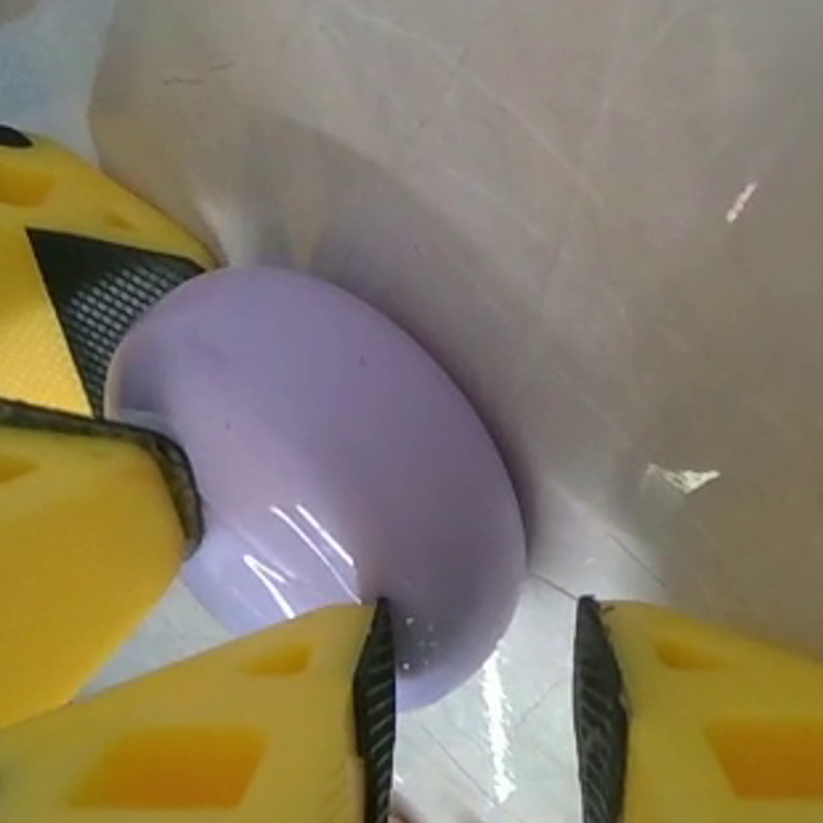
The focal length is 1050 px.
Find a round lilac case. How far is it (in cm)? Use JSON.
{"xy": [354, 481], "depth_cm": 9.1}
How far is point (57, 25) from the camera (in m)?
0.131
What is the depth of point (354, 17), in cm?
8.7
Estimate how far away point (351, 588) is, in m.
0.094
